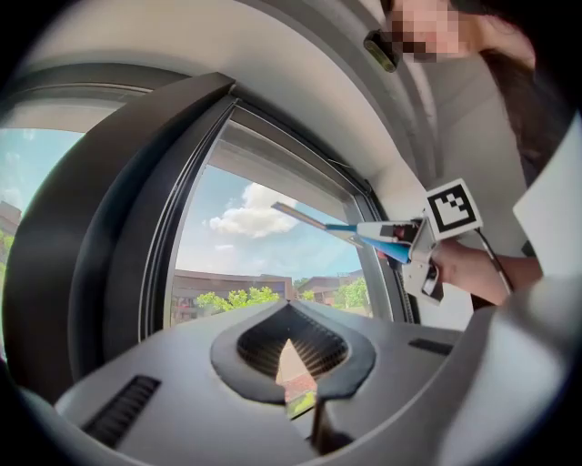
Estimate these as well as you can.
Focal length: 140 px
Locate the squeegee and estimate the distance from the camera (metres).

[359, 234], 0.240 meters

